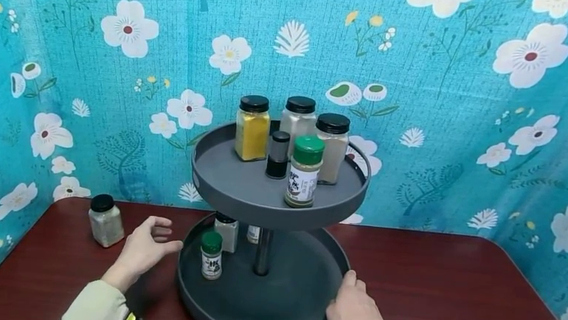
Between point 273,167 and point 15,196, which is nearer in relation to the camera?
point 273,167

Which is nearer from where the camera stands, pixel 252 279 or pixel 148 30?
pixel 148 30

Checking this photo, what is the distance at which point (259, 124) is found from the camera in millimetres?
512

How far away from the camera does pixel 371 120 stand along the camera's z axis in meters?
0.66

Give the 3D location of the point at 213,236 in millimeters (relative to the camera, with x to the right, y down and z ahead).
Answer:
(-119, 144, 587)

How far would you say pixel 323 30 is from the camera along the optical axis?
557 mm

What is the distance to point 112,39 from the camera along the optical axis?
0.53 metres

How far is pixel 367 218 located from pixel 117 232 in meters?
0.54

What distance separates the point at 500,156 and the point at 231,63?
52.9cm

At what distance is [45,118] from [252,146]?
447 mm

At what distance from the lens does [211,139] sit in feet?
1.83

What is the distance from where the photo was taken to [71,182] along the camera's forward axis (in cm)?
75.0

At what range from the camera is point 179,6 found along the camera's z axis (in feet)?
1.75

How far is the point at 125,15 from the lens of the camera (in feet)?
1.69

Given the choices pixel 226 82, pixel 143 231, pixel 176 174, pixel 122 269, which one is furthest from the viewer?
pixel 176 174

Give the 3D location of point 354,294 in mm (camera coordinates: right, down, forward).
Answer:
(102, 223, 565)

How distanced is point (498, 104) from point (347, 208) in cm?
34.8

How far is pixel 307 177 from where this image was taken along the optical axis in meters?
0.43

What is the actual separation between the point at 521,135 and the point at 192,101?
58.8 centimetres

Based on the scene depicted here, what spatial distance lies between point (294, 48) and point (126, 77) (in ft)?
0.99

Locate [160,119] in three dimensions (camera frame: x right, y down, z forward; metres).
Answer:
(-0.244, -0.089, 0.660)

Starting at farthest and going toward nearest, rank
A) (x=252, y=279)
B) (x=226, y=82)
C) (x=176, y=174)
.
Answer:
1. (x=176, y=174)
2. (x=252, y=279)
3. (x=226, y=82)

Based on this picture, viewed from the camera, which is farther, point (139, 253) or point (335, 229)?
point (335, 229)
